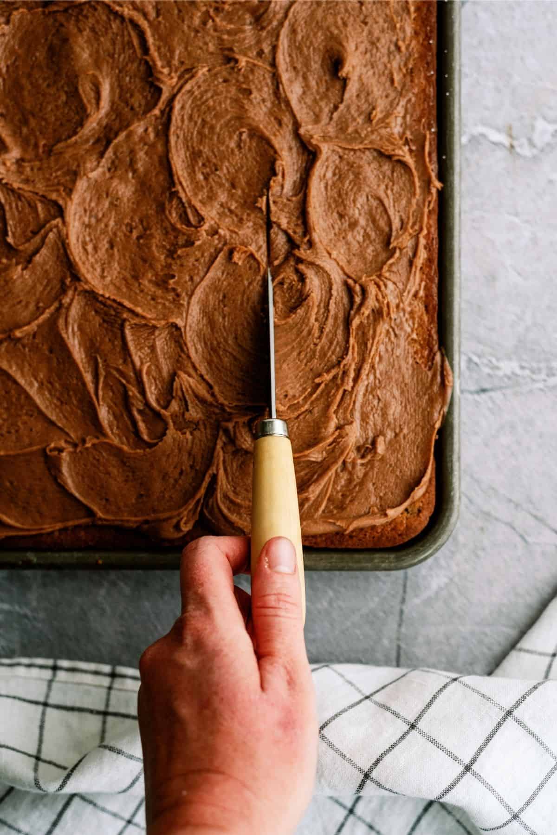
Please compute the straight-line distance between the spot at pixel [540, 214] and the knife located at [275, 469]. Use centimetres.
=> Straight line: 27.0cm.
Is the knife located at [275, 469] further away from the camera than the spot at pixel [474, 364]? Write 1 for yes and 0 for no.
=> 0
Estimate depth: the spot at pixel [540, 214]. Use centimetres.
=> It's about 67.7cm away.
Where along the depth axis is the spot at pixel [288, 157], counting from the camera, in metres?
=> The camera is 0.612m from the spot at pixel [288, 157].
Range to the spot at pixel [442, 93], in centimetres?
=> The camera is 61.9cm from the spot at pixel [442, 93].
